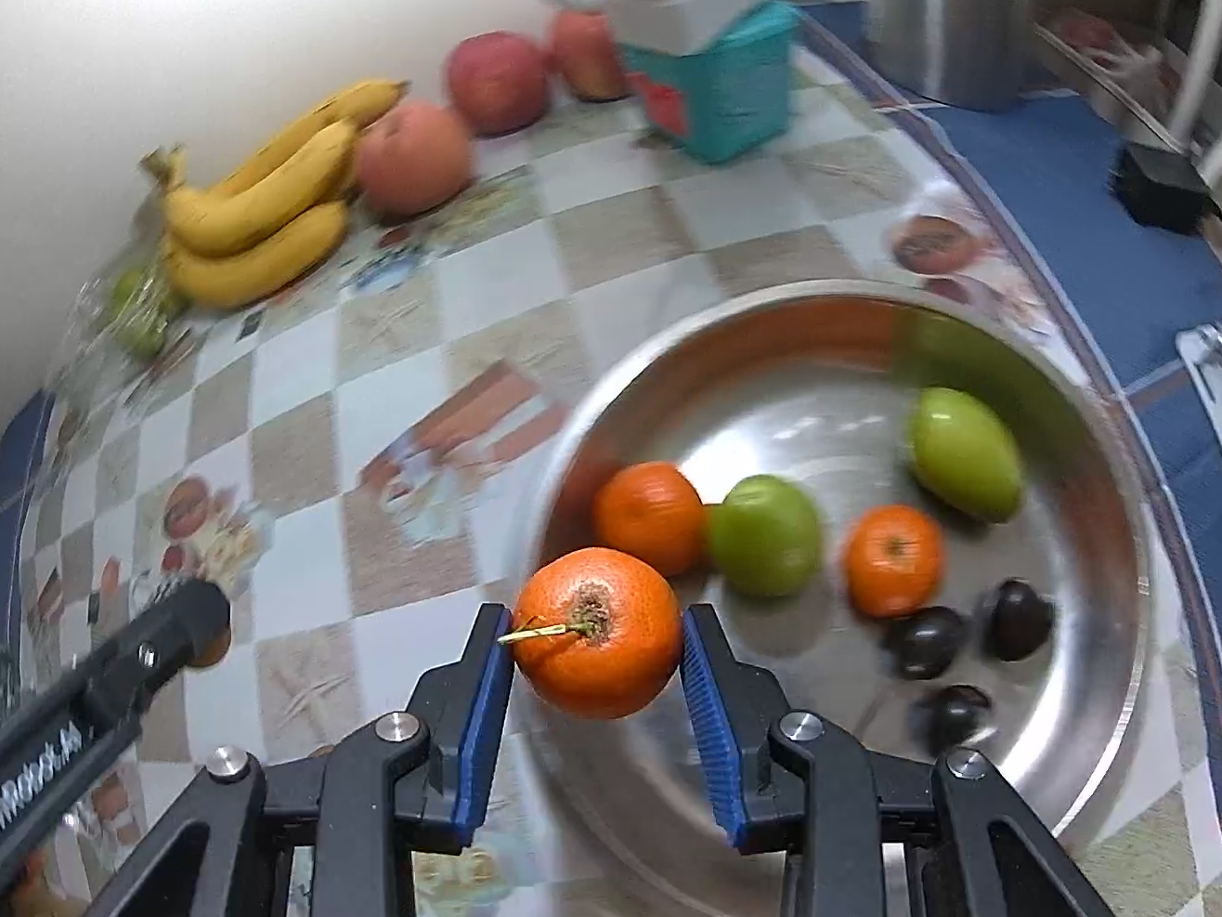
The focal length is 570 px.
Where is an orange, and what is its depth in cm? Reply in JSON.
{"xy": [601, 672], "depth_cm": 10.2}
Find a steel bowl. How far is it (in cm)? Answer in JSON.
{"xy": [802, 383], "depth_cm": 20.9}
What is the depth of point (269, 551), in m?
0.255
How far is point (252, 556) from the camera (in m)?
0.257
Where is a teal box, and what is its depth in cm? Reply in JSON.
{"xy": [720, 101], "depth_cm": 23.0}
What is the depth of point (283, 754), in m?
0.213
